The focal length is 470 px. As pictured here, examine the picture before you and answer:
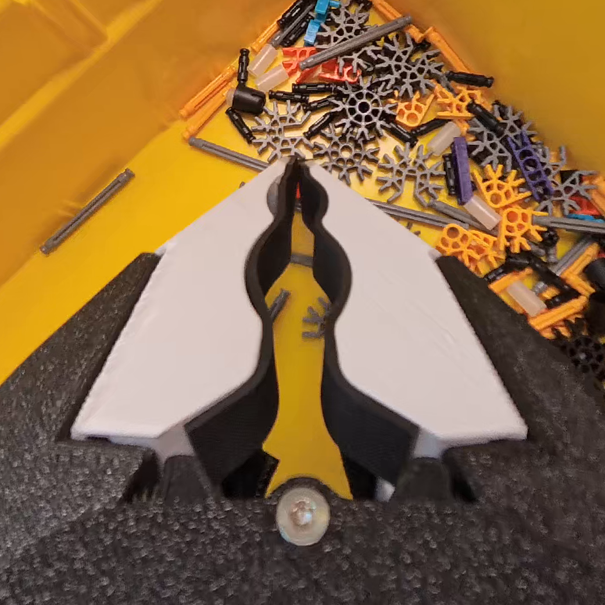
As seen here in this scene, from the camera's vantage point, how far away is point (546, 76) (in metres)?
0.13

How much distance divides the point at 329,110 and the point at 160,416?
0.12 meters

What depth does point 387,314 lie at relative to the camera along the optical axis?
3.34 inches

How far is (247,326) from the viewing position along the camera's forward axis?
0.269ft

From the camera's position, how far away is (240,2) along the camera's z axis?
0.432 feet

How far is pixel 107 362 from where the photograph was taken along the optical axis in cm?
7.7

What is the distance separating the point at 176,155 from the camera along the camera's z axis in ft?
0.52

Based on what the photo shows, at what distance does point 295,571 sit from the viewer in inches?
2.12

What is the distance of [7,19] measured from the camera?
87 millimetres

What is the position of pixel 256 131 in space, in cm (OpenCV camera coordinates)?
(-1.6, -6.1, 15.6)

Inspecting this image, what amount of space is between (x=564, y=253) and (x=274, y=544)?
0.14 meters

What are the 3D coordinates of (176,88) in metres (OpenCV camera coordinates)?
(-0.042, -0.071, 0.143)

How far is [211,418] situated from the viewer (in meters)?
0.07

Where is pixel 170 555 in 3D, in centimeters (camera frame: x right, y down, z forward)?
(-1.4, 2.5, 5.4)

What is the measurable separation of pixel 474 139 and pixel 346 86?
47mm
